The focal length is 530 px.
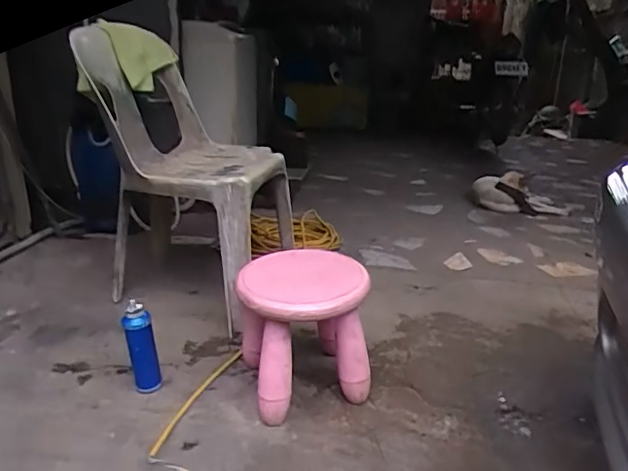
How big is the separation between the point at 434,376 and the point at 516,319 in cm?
40.2

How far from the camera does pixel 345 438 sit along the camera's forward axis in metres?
1.100

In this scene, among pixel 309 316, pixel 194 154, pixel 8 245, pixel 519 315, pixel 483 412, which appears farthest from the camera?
pixel 8 245

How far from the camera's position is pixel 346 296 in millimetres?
1060

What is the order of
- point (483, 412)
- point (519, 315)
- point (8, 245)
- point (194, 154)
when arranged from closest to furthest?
point (483, 412) < point (519, 315) < point (194, 154) < point (8, 245)

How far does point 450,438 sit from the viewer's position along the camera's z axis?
3.560ft

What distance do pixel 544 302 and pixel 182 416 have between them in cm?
108.5

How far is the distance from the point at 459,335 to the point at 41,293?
1315mm

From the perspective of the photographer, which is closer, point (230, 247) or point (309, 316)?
point (309, 316)

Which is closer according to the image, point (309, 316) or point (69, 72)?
point (309, 316)

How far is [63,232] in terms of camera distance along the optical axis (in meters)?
2.096

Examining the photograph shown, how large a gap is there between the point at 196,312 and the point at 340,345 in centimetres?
65.9

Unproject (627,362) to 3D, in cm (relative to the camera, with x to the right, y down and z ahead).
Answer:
(46.2, 18.6, 77.7)

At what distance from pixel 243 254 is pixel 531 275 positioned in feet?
3.249

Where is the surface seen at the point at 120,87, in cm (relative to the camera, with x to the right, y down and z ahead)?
(-57.9, -44.3, 157.8)

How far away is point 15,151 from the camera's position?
196.3cm

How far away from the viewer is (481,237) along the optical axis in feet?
7.171

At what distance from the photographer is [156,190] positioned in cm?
136.4

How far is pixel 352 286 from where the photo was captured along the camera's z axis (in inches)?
42.55

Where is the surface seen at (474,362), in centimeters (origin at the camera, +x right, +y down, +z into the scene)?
(40.1, 31.8, 131.9)

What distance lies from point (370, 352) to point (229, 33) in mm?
1917

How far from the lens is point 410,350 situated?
4.539 feet

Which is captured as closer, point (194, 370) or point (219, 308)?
point (194, 370)
